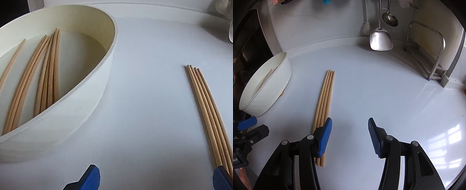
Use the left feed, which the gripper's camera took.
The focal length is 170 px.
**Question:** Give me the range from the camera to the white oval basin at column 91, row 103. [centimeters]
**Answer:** 18.4 cm

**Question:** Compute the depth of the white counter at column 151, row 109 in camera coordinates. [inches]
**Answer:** 8.8 in

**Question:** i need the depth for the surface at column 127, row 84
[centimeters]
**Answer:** 25.4 cm

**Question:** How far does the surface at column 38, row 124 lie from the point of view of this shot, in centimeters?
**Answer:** 12.5 cm

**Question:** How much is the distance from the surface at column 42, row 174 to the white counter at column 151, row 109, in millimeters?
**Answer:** 163 mm

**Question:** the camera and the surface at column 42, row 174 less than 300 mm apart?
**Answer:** Yep

